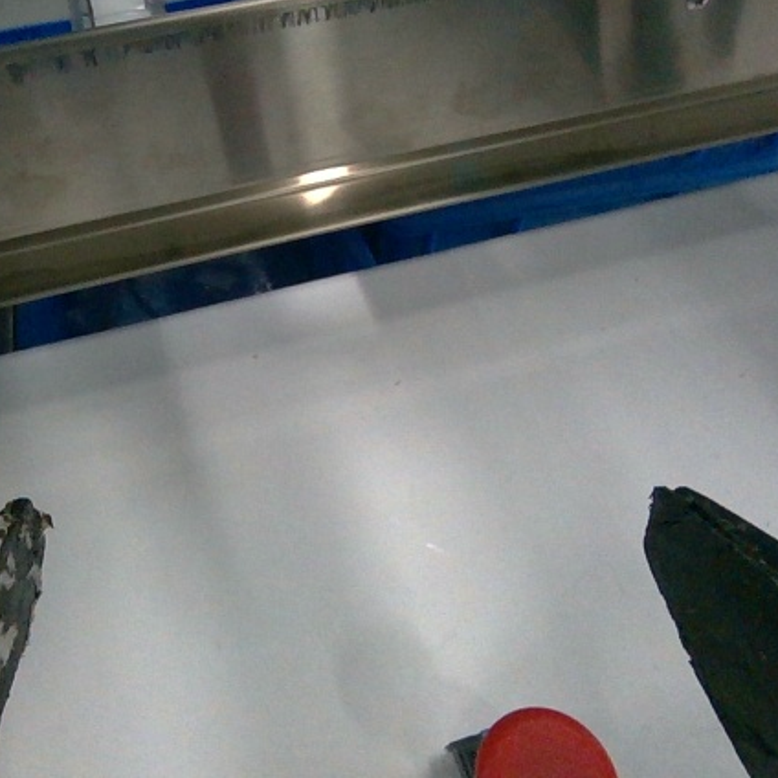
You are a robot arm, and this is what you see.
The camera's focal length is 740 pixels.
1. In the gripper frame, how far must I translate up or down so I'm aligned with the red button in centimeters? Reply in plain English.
Seen from the wrist camera, the red button sits off the gripper axis vertically, at 11.9 centimetres down.
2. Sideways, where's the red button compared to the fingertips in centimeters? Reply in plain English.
Measured left/right from the fingertips, the red button sits 5.8 centimetres right.
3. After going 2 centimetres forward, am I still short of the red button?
yep
